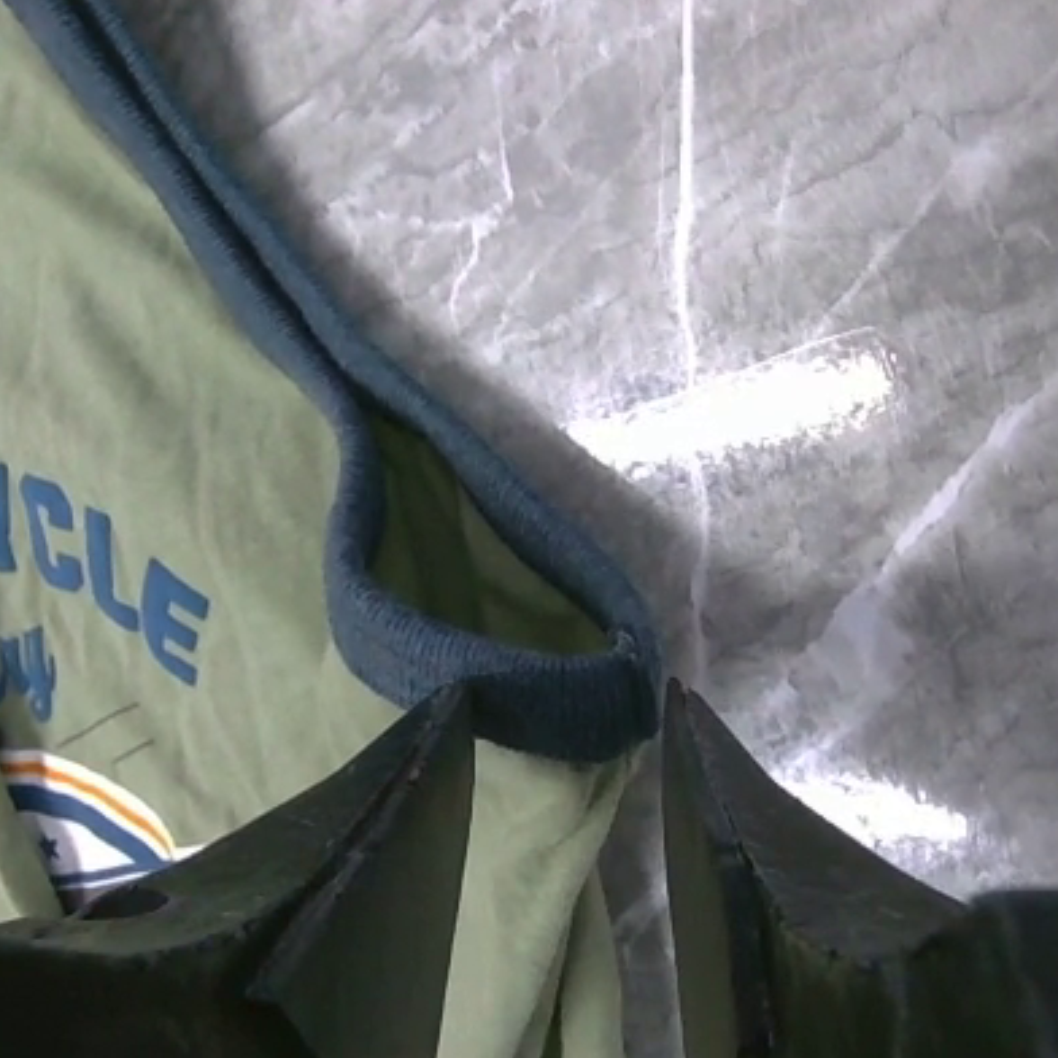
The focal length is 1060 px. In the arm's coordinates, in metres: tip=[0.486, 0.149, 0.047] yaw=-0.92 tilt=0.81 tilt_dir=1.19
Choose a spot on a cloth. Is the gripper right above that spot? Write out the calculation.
Cloth: pixel (98, 535)
Spot straight below the gripper: (569, 711)
Gap right in the image: about -0.130 m
Gap up in the image: about 0.013 m
Image right, in the arm's axes = (cos(yaw), sin(yaw)) = (cos(-0.92), sin(-0.92)) = (0.606, -0.796)
Image up, in the arm's axes = (-sin(yaw), cos(yaw)) = (0.796, 0.606)
Move = gap right * image right + gap up * image up = -0.130 * (0.606, -0.796) + 0.013 * (0.796, 0.606) = (-0.068, 0.111) m
Target = tip + move = (0.486, 0.149) + (-0.068, 0.111) = (0.418, 0.260) m
Length of the move = sqrt((-0.068)^2 + 0.111^2) = 0.130 m
Lined up (within 0.02 m)? 0.130 >= 0.02, so no
